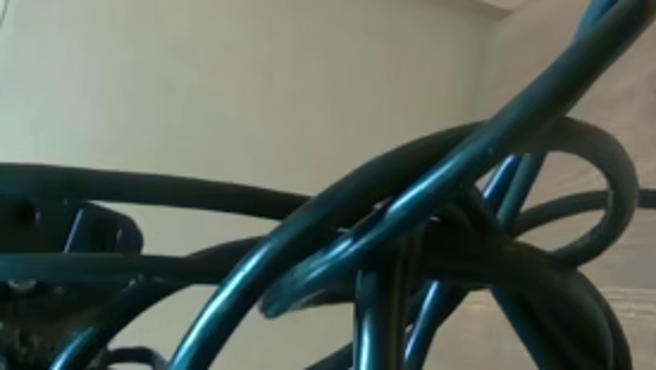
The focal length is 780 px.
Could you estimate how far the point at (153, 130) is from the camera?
105.1 centimeters.
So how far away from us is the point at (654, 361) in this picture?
64.5 centimeters.
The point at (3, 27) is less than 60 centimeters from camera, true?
Nope.
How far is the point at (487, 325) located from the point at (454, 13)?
46.9 centimeters.
